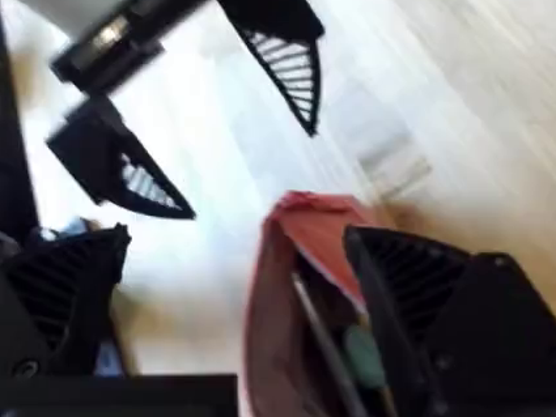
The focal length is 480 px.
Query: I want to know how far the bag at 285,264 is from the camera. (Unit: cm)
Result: around 33.5 cm
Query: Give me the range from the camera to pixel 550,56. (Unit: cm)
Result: around 36.9 cm
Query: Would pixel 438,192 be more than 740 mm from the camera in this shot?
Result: no
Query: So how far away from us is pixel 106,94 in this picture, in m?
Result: around 0.273 m
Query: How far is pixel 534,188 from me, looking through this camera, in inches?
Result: around 13.8 in
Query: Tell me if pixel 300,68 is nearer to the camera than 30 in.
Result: yes
